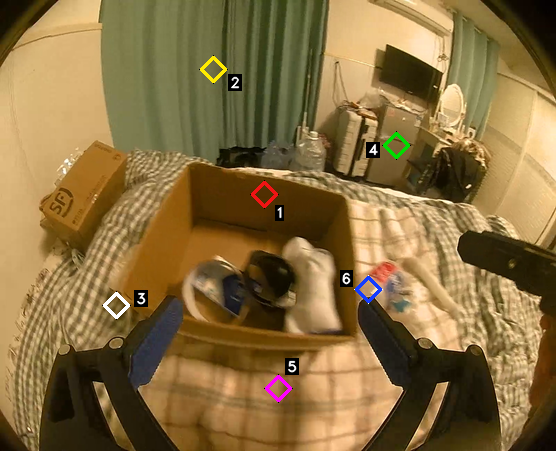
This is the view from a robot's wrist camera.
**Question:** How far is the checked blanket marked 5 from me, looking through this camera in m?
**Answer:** 0.204 metres.

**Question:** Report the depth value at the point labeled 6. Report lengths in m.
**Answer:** The depth is 0.260 metres.

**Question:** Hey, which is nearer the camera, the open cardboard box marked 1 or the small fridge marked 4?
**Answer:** The open cardboard box is nearer the lens.

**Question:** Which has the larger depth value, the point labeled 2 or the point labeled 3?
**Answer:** The farther one is the point labeled 2.

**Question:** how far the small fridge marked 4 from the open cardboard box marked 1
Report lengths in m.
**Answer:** I get 1.904 metres.

